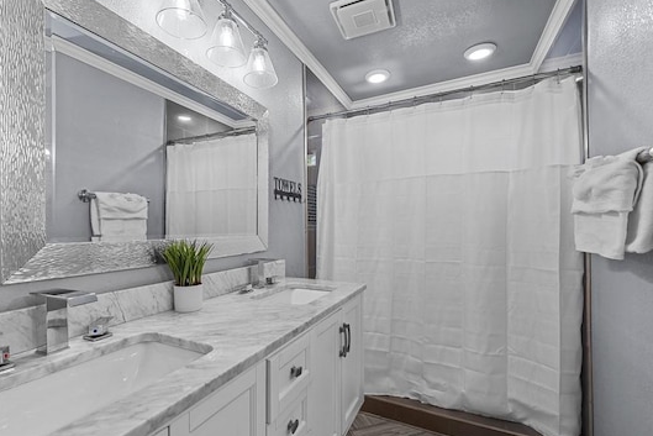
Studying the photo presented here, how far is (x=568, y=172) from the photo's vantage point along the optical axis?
1.65m

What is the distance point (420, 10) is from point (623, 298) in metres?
1.69

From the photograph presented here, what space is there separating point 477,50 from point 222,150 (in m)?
1.88

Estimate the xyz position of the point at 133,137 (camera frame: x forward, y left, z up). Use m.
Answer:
(1.06, 0.66, 0.27)

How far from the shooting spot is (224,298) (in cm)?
135

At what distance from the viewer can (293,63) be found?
7.04ft

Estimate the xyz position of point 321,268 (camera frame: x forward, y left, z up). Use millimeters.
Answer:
(2252, 43, -364)

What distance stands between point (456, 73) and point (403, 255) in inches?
61.1

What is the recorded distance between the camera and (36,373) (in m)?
0.63

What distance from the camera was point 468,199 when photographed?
1.88 m

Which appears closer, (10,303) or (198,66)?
(10,303)

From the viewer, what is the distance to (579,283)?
5.37 feet

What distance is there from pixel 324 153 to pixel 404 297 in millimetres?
1108

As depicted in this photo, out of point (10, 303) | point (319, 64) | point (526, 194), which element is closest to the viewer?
point (10, 303)

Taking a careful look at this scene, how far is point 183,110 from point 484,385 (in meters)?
2.06

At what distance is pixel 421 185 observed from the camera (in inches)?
79.1

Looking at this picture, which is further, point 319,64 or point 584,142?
point 319,64

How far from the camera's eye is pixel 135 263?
1036 millimetres

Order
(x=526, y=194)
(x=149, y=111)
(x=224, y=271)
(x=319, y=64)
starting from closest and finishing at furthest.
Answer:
1. (x=149, y=111)
2. (x=224, y=271)
3. (x=526, y=194)
4. (x=319, y=64)

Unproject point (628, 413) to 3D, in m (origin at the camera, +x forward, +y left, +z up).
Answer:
(1.22, -1.11, -0.72)

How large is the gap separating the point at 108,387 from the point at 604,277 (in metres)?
1.89

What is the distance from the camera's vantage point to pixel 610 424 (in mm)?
1363

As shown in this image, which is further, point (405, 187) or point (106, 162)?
point (405, 187)
